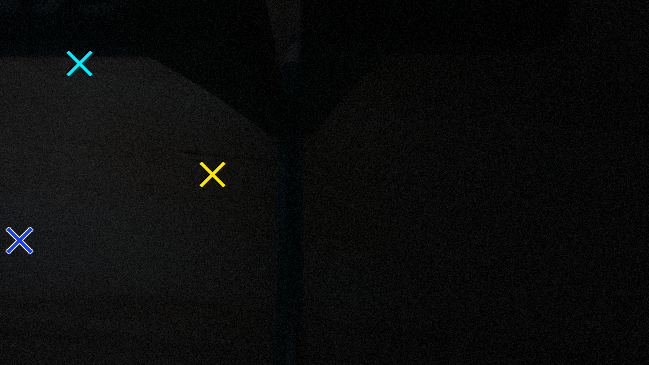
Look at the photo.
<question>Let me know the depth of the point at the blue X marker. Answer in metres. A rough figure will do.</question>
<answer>0.10</answer>
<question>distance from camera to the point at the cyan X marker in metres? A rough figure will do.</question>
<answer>0.11</answer>
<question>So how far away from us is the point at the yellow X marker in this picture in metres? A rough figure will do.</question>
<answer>0.11</answer>
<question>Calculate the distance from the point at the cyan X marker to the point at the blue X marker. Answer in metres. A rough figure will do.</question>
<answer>0.06</answer>
